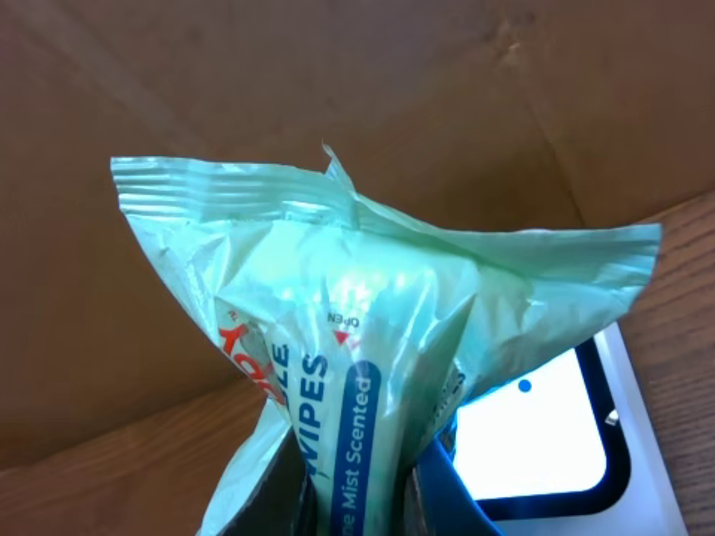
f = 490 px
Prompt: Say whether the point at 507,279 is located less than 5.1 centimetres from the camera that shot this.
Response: no

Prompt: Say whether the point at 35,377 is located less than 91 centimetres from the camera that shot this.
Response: yes

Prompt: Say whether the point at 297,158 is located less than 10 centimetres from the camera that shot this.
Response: no

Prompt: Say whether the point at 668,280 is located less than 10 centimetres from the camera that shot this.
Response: no

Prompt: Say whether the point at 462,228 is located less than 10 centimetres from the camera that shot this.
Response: no

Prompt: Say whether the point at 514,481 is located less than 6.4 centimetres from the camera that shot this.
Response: no

